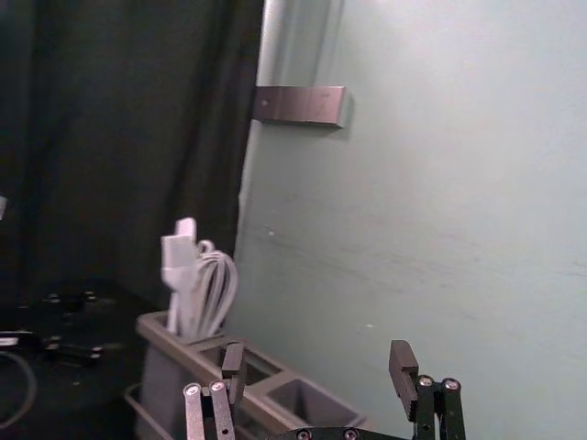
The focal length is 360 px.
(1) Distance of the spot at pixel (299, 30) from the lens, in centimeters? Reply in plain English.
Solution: The depth of the spot at pixel (299, 30) is 94.1 cm.
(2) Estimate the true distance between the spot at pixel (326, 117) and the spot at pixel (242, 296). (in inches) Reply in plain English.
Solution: Between the spot at pixel (326, 117) and the spot at pixel (242, 296), the distance is 21.1 in.
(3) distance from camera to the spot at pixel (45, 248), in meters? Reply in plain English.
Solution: The estimated depth of the spot at pixel (45, 248) from the camera is 0.778 m.
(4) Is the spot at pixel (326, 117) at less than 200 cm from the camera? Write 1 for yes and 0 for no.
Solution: 1
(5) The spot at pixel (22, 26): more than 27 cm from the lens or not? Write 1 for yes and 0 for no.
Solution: 1
